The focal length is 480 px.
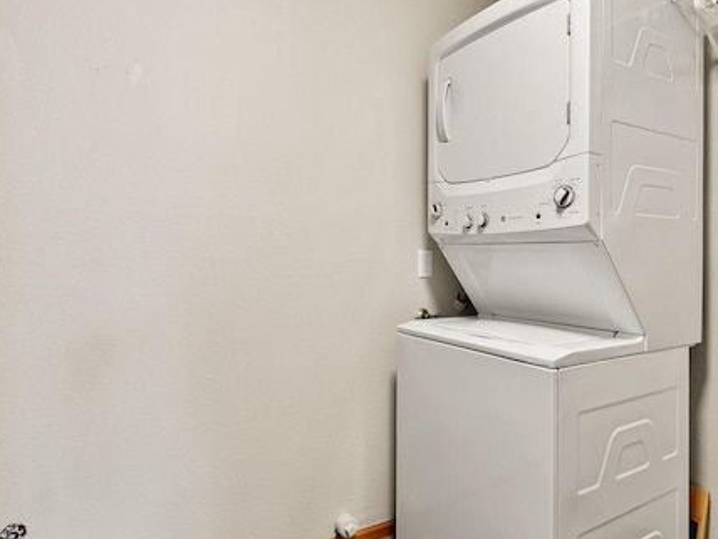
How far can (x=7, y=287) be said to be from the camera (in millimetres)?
1378

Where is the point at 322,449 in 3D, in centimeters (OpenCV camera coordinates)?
(-13, 69, 188)

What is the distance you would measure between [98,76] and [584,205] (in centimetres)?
149

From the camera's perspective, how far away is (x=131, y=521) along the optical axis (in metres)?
1.57

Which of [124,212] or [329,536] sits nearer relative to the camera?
[124,212]

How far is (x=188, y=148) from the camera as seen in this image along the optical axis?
1608 millimetres

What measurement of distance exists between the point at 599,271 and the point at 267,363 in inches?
45.7

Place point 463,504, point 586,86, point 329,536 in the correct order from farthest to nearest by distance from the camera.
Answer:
point 329,536, point 463,504, point 586,86

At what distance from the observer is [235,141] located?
1.68m

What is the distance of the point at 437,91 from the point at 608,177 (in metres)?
0.78

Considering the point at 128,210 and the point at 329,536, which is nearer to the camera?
the point at 128,210

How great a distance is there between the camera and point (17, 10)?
1.36 meters

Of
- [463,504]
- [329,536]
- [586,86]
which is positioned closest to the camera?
[586,86]

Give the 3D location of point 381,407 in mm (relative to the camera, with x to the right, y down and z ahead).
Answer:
(98, 567, 2007)

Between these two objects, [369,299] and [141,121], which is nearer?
[141,121]

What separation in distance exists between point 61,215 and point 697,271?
205cm

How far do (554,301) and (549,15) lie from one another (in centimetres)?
91

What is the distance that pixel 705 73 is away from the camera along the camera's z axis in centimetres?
170

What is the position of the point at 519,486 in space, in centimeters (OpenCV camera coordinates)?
(46, 61, 136)

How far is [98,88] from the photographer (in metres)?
1.47

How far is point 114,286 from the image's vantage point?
151 centimetres

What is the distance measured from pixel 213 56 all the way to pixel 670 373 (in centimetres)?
186

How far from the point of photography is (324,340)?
187cm
